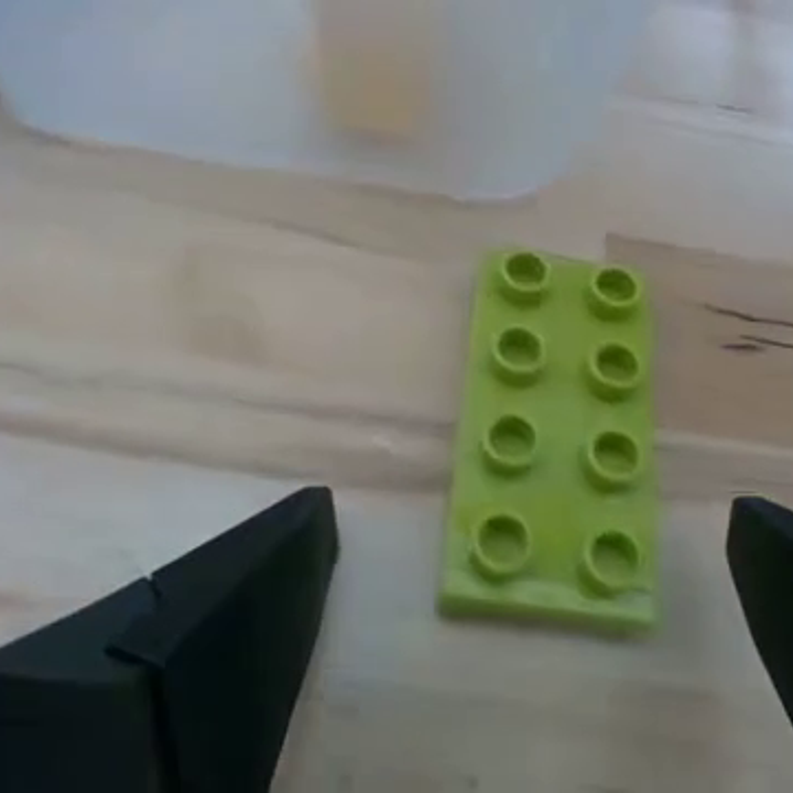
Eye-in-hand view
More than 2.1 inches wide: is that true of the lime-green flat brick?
Nope.
